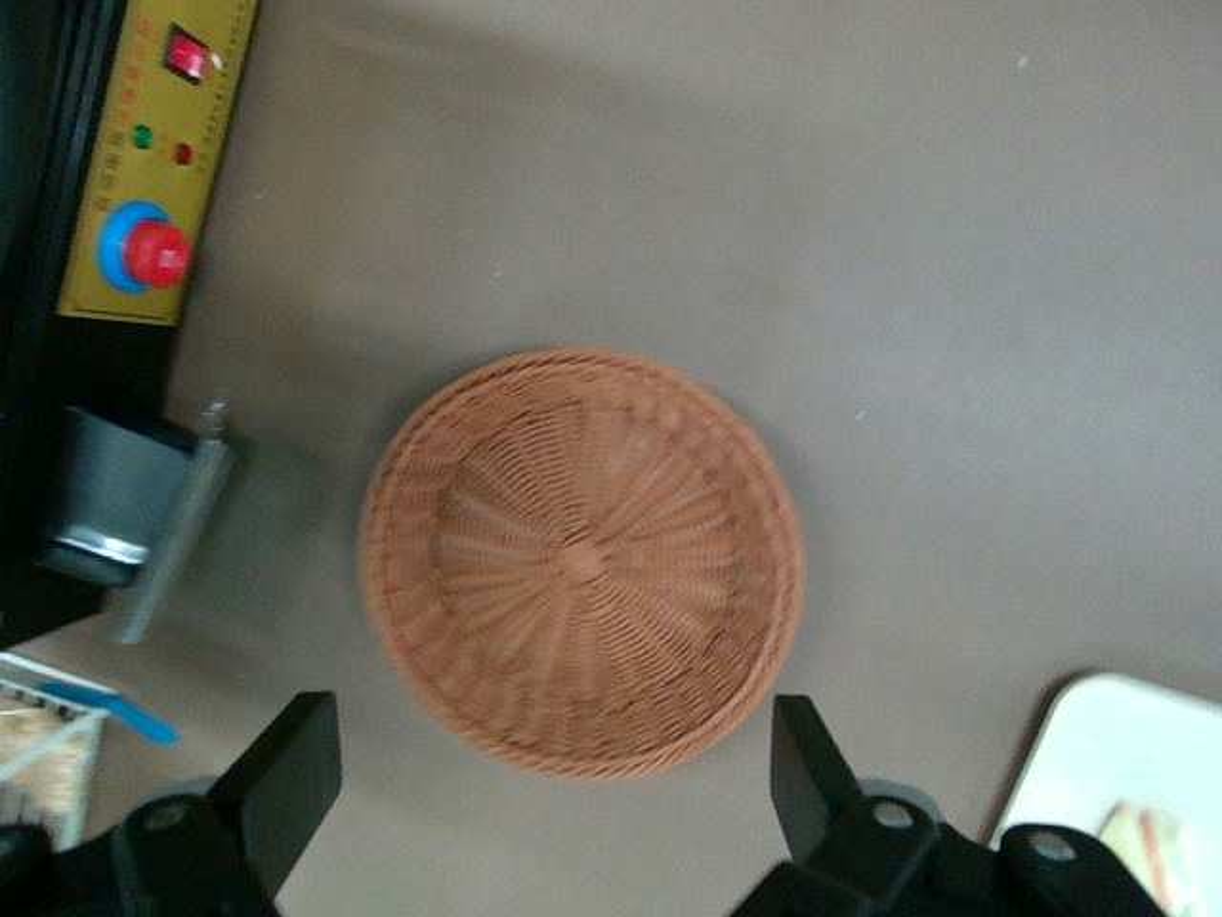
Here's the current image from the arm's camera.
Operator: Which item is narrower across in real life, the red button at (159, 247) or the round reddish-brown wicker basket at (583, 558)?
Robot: red button
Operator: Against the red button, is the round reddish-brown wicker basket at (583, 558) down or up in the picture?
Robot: down
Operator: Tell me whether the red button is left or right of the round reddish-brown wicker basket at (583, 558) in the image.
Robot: left
